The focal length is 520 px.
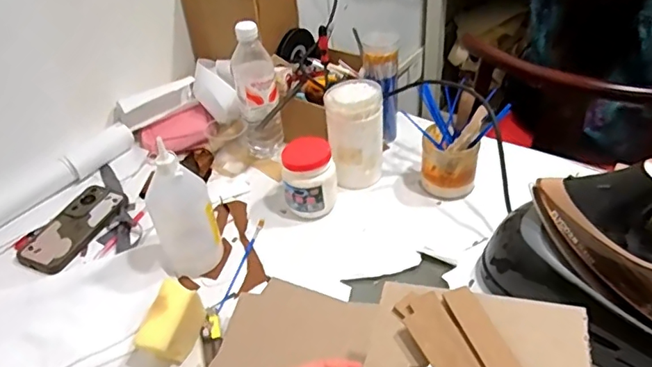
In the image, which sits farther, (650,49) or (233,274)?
(650,49)

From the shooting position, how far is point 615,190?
20.56 inches

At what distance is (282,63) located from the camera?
913 mm

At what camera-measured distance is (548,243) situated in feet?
1.887

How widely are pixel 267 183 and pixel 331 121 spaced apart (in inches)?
6.19

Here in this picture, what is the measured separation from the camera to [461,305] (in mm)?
443

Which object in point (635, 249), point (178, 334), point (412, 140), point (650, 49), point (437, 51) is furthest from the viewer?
point (437, 51)

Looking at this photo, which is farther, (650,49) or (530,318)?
(650,49)

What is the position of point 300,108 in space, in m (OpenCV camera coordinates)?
(-0.042, -0.125, 0.872)

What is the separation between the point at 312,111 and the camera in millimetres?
880

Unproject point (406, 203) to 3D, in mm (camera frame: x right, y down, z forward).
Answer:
(122, 30, 787)

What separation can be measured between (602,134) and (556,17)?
0.931 ft

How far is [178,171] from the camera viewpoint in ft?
2.029

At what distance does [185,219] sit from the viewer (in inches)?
26.64

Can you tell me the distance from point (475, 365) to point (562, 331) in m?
0.080

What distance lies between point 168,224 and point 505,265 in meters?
0.428

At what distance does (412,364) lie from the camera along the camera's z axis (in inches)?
16.69

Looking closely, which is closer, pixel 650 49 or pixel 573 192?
pixel 573 192

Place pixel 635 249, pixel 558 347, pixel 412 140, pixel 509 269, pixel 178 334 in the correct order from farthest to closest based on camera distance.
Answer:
pixel 412 140, pixel 509 269, pixel 178 334, pixel 635 249, pixel 558 347

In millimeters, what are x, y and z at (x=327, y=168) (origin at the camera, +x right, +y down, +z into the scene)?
(2, -21, 733)

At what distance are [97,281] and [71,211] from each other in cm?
16.2

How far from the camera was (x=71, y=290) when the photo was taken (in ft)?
2.281

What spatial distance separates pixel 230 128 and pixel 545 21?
0.778 meters
